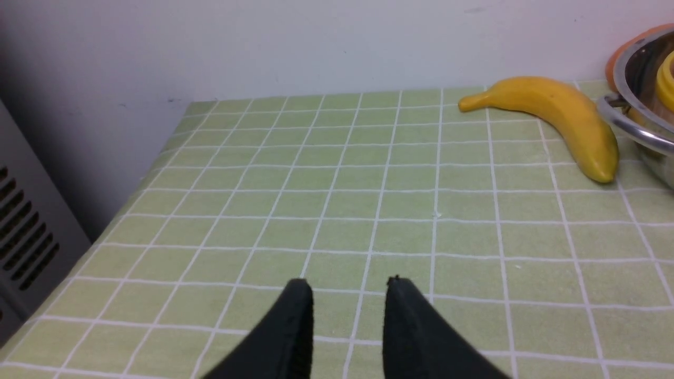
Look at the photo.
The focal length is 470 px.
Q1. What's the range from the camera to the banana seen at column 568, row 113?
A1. About 0.409 m

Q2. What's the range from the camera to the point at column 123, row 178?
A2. About 0.713 m

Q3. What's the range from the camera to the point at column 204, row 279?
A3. About 0.348 m

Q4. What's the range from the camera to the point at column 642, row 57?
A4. About 0.400 m

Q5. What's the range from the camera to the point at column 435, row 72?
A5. About 0.540 m

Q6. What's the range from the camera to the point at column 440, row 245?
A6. About 0.343 m

